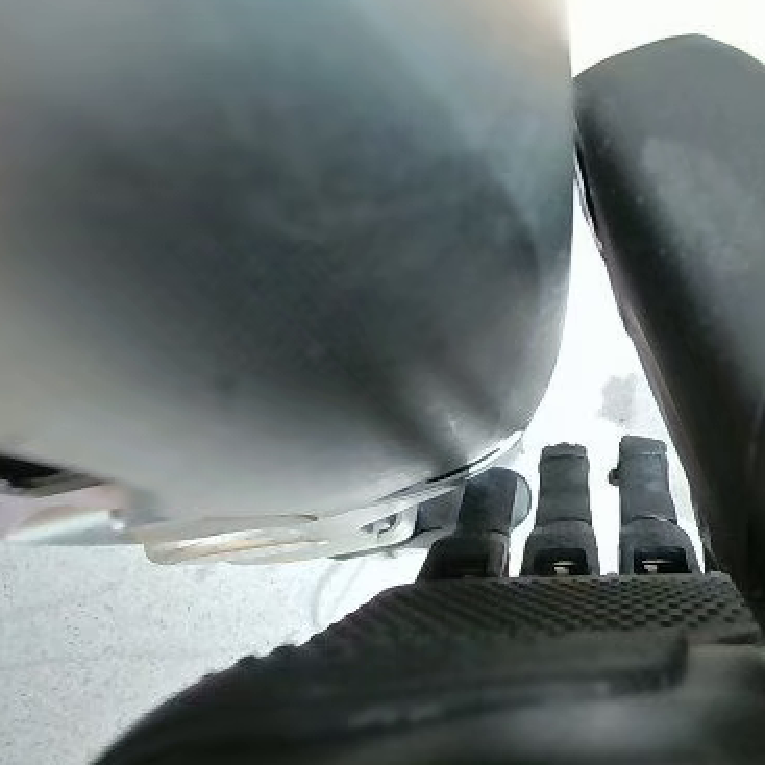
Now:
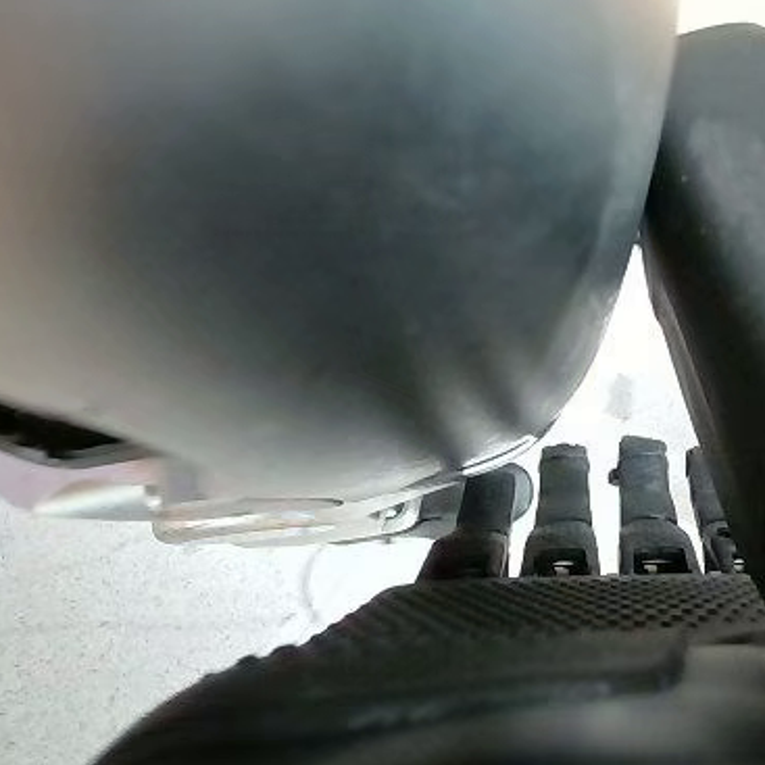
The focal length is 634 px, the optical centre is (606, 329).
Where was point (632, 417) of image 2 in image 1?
[630, 418]
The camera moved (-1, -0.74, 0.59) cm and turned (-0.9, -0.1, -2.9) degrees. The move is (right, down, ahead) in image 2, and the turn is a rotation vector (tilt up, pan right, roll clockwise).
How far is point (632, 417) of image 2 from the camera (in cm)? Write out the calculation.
In image 1: (630, 418)
Lens distortion: small
Without the rotation = (630, 418) rotated by (0.9, 0.1, 2.9) degrees = (627, 409)
Disparity in y = 409 − 417 = -8 px, too small to triangulate
Depth ≈ 76.1 cm
